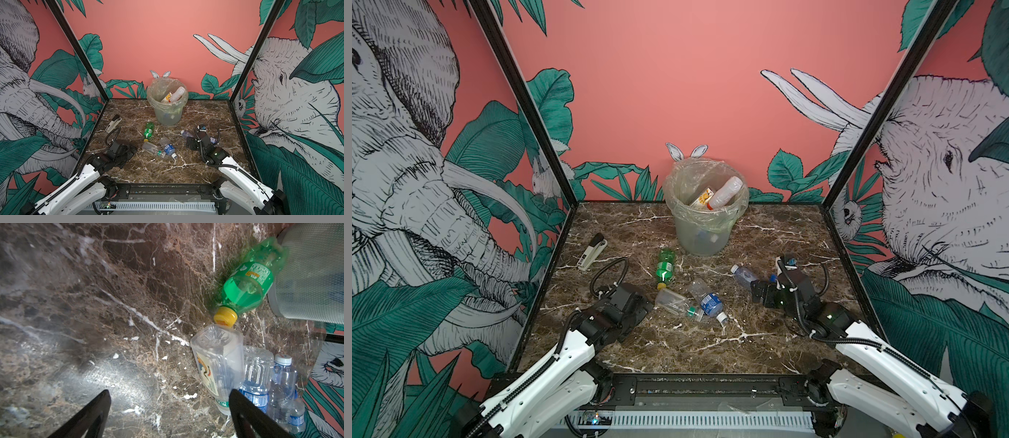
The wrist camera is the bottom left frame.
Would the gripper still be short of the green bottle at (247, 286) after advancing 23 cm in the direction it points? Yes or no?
no

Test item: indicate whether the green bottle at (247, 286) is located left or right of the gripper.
right

